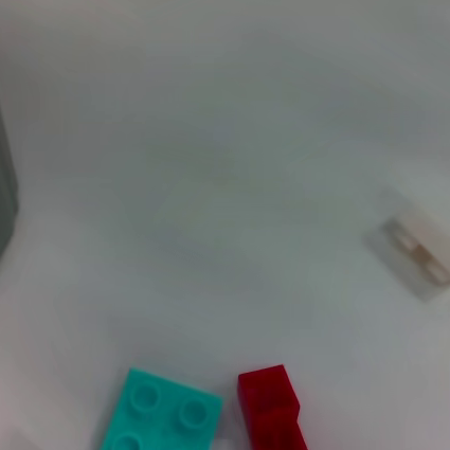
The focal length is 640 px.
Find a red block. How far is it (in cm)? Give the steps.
Position in the image: (275, 420)
Endpoints: (248, 431), (297, 418)
Span in the image = sqrt((297 - 248)^2 + (431 - 418)^2) = 51 px
Actual span: about 1.6 cm
Depth = focal length * actual span / span in the image = 640 * 1.6 / 51 = 20.1 cm
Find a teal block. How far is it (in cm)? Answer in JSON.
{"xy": [158, 425], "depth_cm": 19.8}
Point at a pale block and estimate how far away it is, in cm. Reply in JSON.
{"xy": [420, 254], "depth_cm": 23.9}
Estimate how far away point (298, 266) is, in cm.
23.5
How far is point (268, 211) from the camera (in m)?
0.244
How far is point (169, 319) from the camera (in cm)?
22.2
